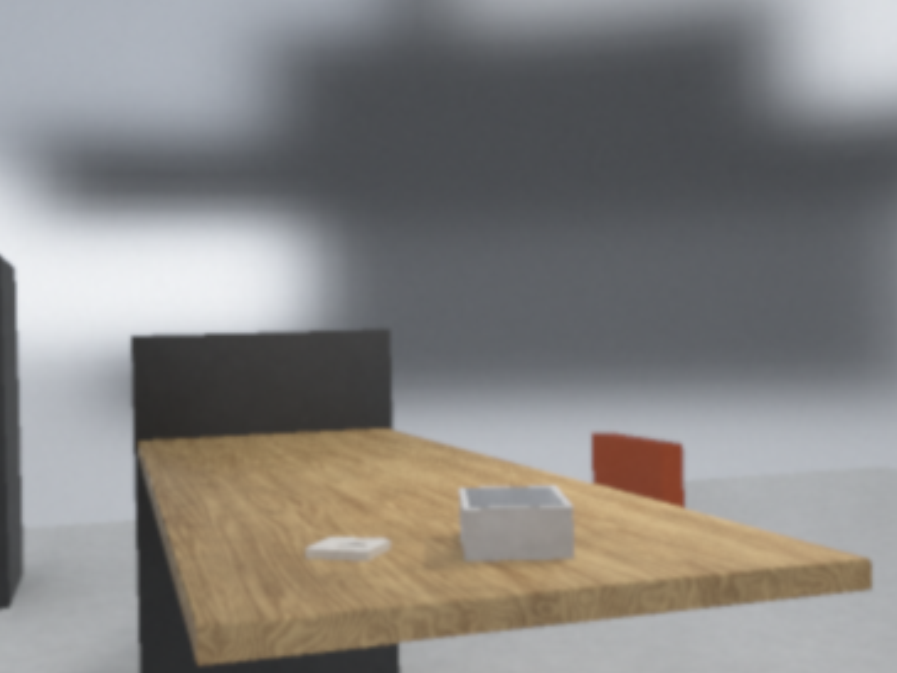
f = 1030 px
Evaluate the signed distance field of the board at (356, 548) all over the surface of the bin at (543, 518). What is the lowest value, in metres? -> 0.074 meters
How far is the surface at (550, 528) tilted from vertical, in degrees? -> 0 deg
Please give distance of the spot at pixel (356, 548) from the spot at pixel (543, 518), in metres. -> 0.187 meters
